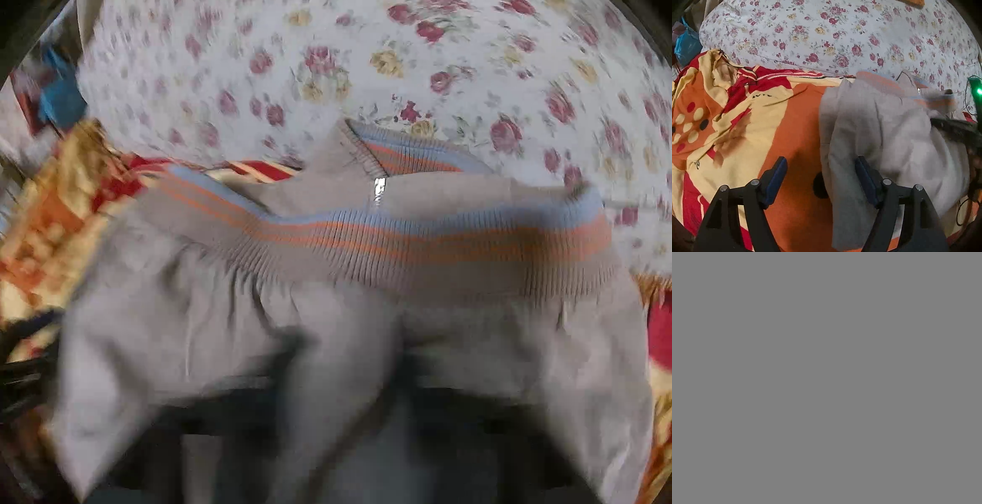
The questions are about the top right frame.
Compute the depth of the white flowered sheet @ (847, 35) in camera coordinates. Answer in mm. ~227mm.
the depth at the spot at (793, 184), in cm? ~13.1cm.
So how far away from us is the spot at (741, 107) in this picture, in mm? ~213mm.
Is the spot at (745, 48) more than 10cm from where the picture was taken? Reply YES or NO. YES.
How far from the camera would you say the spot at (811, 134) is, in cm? ~17.7cm.
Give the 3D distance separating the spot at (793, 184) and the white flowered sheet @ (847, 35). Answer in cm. ~32.6cm.
